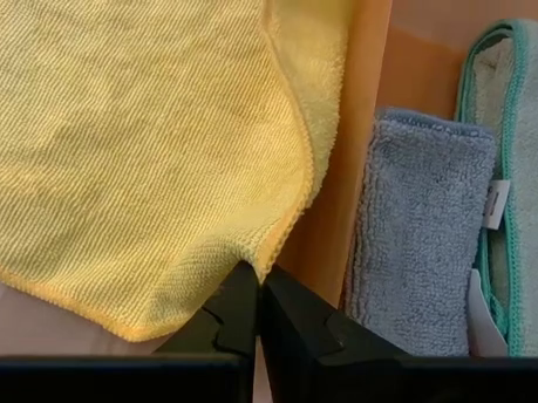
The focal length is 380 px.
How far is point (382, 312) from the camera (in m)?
0.15
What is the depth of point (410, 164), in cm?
15.9
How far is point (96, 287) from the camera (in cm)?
16.3
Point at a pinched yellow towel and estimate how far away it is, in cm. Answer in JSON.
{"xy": [93, 136], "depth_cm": 17.6}
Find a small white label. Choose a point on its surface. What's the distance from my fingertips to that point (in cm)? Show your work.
Where the fingertips would meet: pixel (262, 280), depth ≈ 11.0 cm
Small white label: pixel (499, 185), depth ≈ 16.9 cm
Ahead = object depth - fingertip depth = 16.9 - 11.0 = 5.9 cm
Right of the fingertips ≈ 11.2 cm
Down from the fingertips ≈ -3.2 cm
Straight-line distance = √(ahead² + right² + down²) = √(5.9² + 11.2² + (-3.2)²) = 13.1 cm
